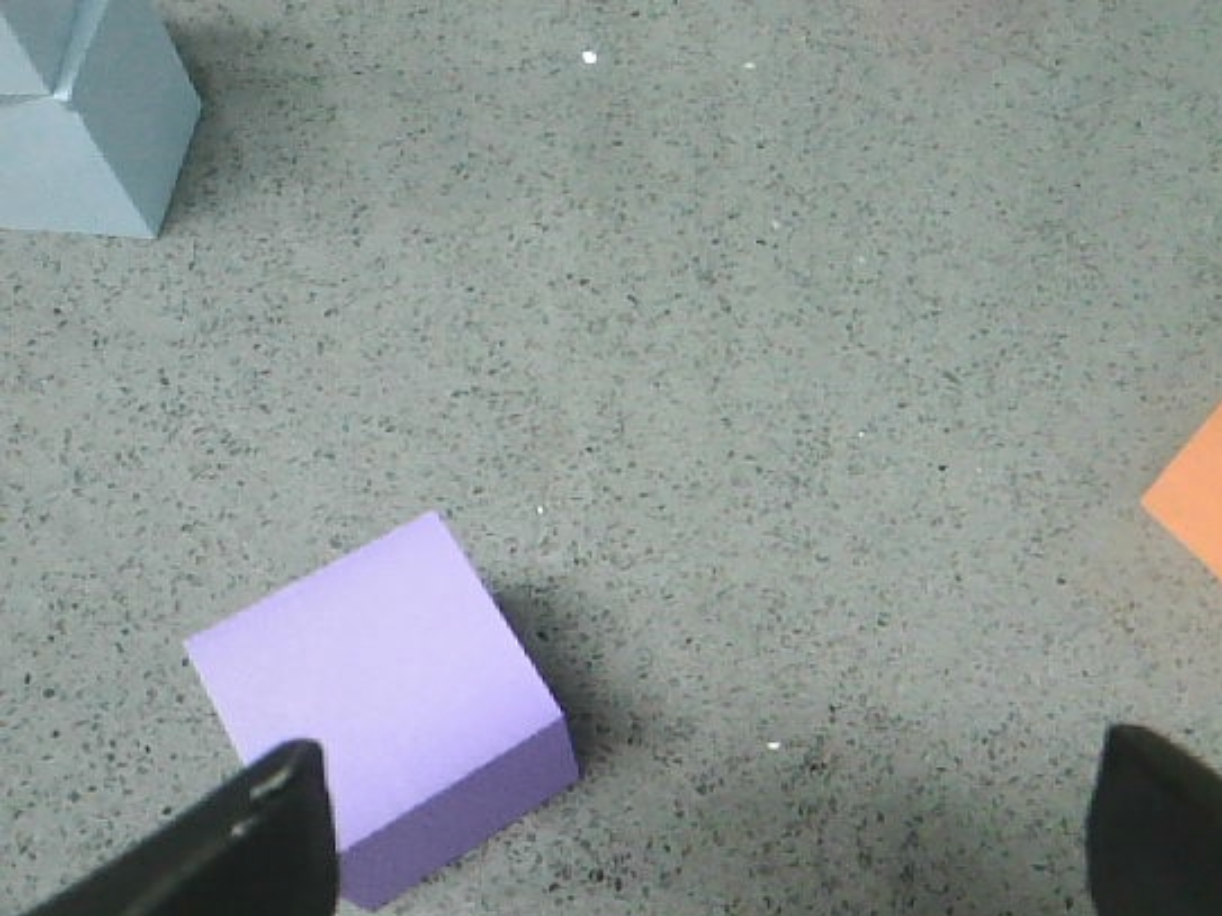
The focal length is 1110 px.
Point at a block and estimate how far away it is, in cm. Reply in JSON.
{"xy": [383, 658], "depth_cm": 24.4}
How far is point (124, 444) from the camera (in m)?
0.329
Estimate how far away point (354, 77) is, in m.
0.397
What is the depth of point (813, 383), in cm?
35.1
